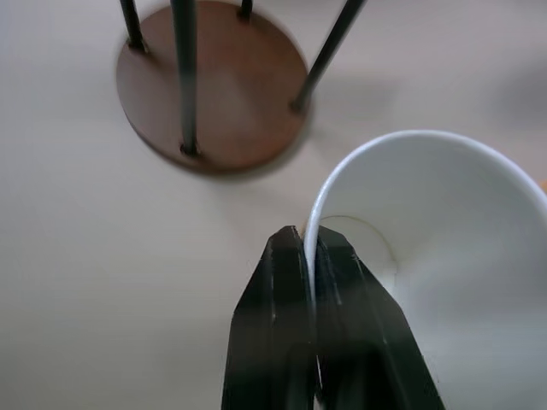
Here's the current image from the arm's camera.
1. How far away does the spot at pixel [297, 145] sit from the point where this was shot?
That's 8.2 in.
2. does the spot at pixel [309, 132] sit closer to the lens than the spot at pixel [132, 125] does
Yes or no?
no
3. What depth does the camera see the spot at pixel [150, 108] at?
It's roughly 7.4 in from the lens.
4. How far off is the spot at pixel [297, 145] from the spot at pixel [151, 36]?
Looks like 4.2 in.
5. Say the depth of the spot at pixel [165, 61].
It's 7.7 in away.
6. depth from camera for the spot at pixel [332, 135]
I'd say 8.5 in.
